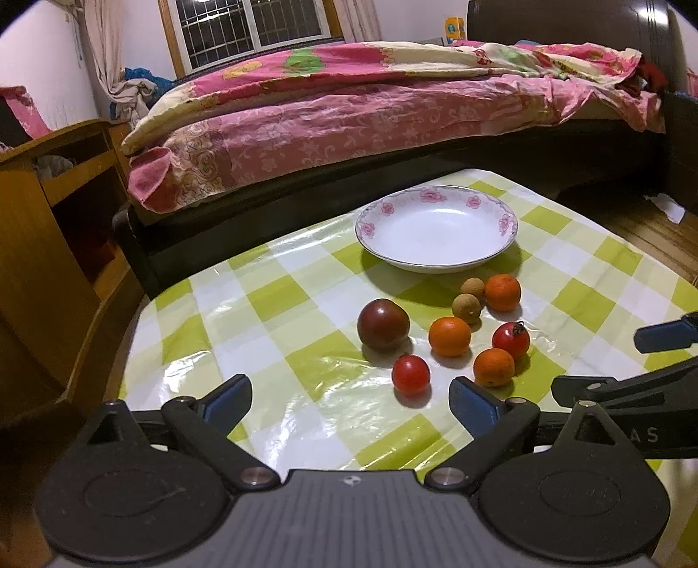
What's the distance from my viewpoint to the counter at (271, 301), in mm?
The depth is 335 millimeters.
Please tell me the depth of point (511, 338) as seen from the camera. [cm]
It's about 21.7 centimeters away.
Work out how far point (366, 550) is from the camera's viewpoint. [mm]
It's 41 millimeters away.
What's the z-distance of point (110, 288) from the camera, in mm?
Roughly 781 millimeters.
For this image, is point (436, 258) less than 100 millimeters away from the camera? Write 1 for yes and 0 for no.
0
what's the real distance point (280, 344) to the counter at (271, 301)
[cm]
Approximately 6.5 centimeters.
